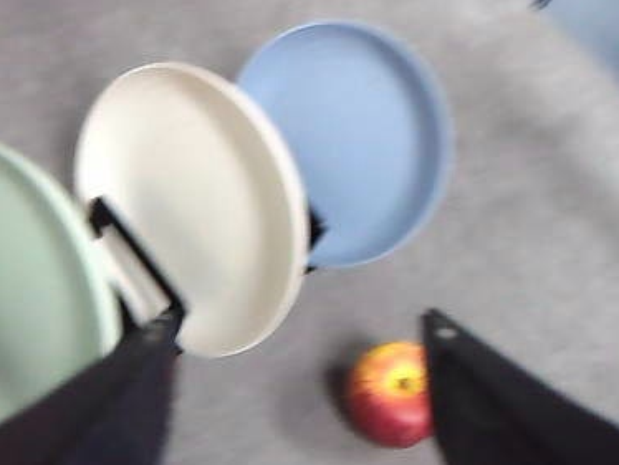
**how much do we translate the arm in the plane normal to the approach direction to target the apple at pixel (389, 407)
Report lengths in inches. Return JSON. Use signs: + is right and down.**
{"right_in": 2.4, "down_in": 10.2}

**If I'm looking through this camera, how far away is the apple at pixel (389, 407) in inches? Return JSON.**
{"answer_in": 20.7}

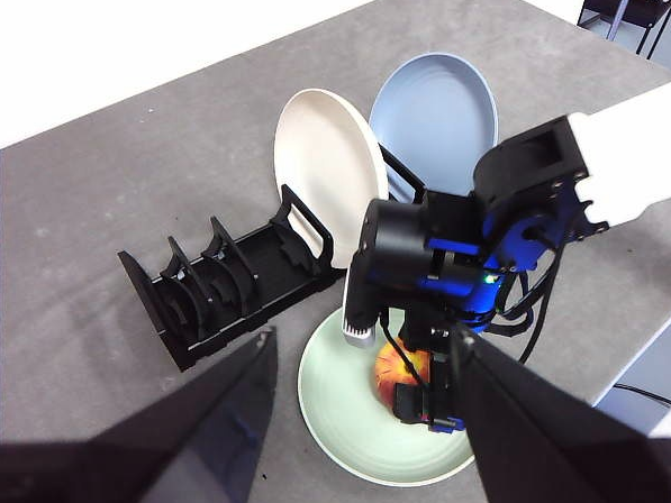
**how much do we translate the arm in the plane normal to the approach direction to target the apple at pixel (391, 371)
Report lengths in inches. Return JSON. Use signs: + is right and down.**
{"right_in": 0.9, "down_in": 8.1}

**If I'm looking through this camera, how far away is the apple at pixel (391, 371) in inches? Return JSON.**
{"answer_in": 18.5}

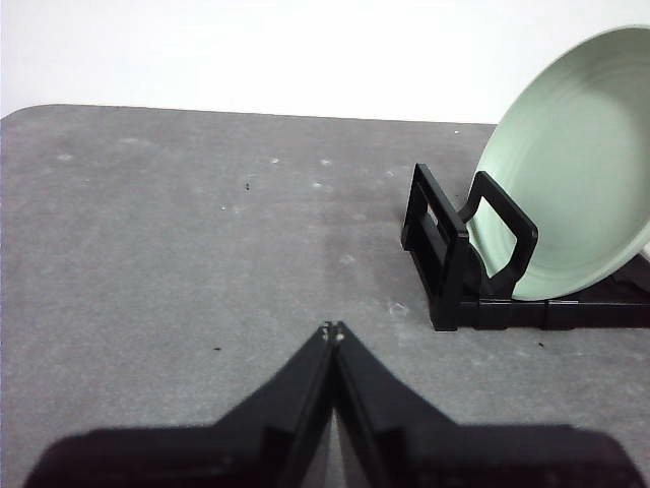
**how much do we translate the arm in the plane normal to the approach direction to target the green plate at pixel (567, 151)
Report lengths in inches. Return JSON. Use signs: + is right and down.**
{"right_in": 7.0, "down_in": -0.6}

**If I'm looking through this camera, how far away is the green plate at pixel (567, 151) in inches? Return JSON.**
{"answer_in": 13.9}

